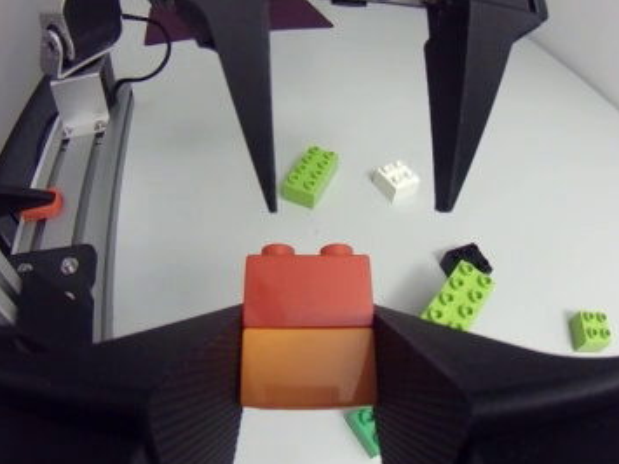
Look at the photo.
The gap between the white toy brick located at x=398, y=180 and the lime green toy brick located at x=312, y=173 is 3.6 cm.
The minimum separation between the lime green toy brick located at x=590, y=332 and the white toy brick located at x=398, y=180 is 19.0 cm.
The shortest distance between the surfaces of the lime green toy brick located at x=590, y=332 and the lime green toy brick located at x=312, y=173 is 25.0 cm.
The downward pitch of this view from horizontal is 49 degrees.
